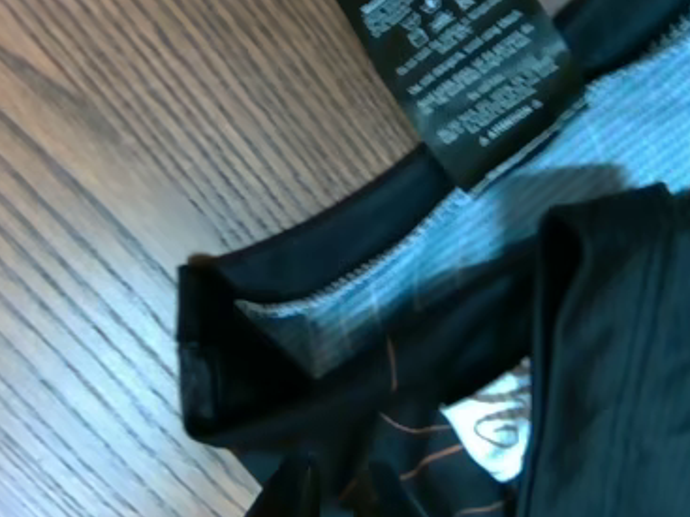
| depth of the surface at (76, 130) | 13.8 centimeters |
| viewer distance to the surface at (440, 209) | 13.4 centimeters |
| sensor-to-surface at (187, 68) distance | 13.2 centimeters |
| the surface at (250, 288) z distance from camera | 14.2 centimeters |
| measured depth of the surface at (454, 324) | 13.7 centimeters |
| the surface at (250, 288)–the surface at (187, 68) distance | 5.1 centimeters |
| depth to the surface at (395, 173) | 13.3 centimeters |
